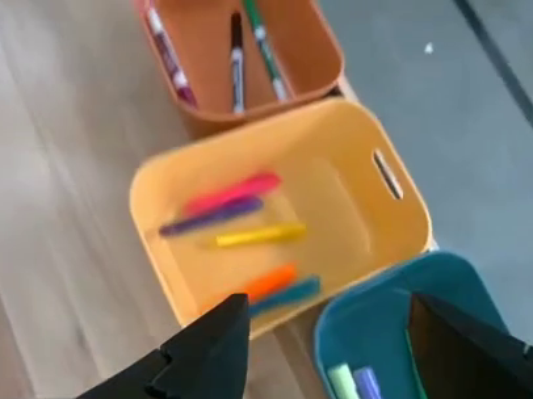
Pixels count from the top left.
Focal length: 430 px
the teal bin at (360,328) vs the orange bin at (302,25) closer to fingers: the teal bin
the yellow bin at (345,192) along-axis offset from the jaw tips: 0.298 m
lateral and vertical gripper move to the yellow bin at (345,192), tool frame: right 0.039 m / down 0.048 m
